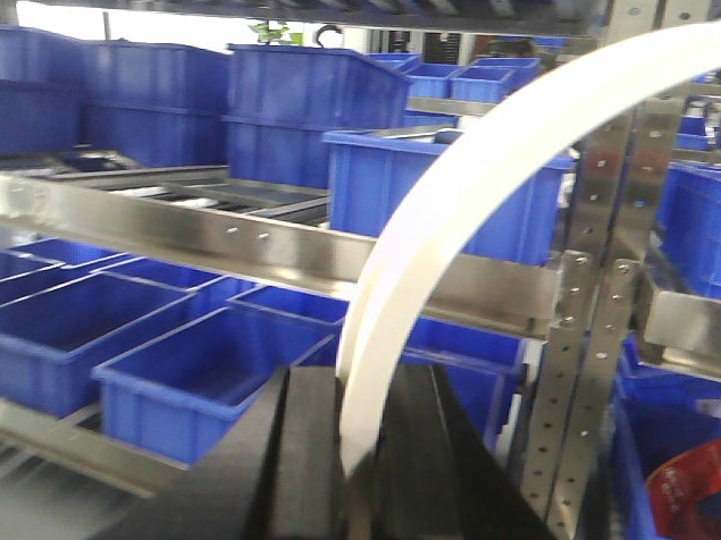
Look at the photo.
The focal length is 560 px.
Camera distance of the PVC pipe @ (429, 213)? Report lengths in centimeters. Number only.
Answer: 8.6
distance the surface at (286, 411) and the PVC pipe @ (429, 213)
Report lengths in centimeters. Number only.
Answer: 4.2
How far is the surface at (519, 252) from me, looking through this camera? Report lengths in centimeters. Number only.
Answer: 86.8
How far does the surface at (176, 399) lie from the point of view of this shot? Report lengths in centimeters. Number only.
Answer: 118.9
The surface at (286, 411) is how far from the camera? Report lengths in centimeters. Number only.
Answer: 9.7
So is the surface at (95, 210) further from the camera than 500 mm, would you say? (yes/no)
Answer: Yes.
